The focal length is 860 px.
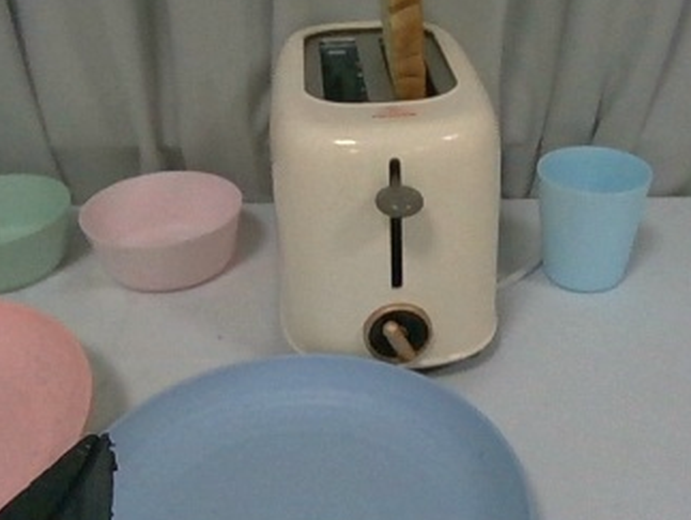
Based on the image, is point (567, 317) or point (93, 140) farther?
point (93, 140)

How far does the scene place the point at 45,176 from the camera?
678mm

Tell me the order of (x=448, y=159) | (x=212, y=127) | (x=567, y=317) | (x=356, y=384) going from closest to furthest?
(x=448, y=159) < (x=356, y=384) < (x=567, y=317) < (x=212, y=127)

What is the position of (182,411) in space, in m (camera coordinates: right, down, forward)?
(-0.089, 0.084, 0.472)

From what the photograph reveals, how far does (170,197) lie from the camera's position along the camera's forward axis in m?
0.678

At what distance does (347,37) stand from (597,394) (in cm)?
29.6

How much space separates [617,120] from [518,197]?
0.337ft

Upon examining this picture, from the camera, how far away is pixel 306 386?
491 mm

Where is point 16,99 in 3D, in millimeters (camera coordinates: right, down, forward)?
(-253, -124, 655)

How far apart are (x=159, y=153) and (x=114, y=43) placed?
3.79 inches

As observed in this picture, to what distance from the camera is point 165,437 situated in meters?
0.461

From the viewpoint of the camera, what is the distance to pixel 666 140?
673mm

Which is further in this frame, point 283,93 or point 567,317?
point 567,317

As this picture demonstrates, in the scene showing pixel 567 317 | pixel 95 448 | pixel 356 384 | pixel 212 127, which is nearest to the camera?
pixel 95 448

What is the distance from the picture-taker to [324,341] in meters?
0.504

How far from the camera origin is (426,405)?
18.46 inches

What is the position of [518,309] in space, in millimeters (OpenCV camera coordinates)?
(119, 34, 584)

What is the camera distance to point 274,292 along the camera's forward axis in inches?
24.16

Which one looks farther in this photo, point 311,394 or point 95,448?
point 311,394

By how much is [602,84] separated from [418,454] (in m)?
0.340

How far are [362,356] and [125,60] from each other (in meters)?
0.295

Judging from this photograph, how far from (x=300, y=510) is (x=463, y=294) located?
0.496 ft

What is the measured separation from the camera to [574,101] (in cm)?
64.6
